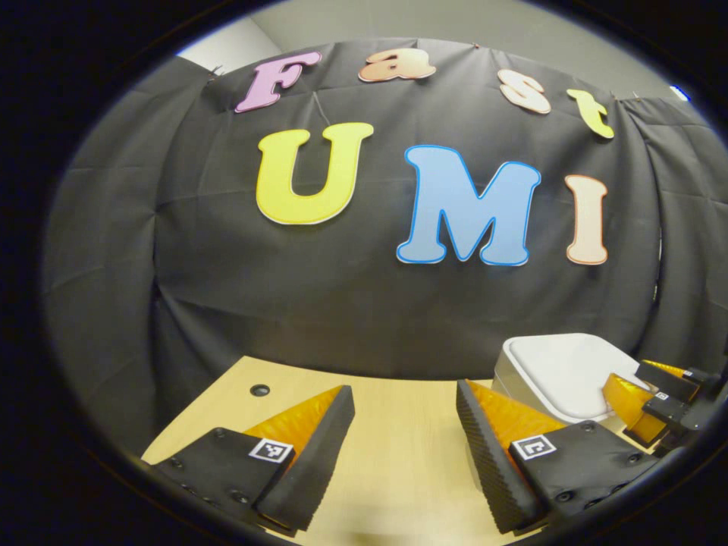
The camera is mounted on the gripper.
From the camera, how far is the point at x=507, y=406 (inches)? A rough figure will do. Spell it out.
=> Three inches
Give me the depth of the point at x=432, y=261. Answer in inches. A rough figure will do. Spell it out.
=> Twenty-two inches
In this photo, does the point at x=299, y=440 lie less than 5 inches from the point the shot was taken from?
=> Yes
quick q: the point at x=266, y=138 under 10 inches from the cam?
=> No
Estimate depth: the point at x=428, y=225. Answer in inches. A rough figure will do. Spell it out.
=> Twenty-two inches
What's the 3D distance the point at x=266, y=138 to the point at x=428, y=225 (inches)? A rough figure will do. Spell it out.
=> Twenty-two inches
Please tell me the depth of the point at x=199, y=302 as seen from the camera. Answer in inches. A rough figure will do. Spell it out.
=> Twenty-seven inches
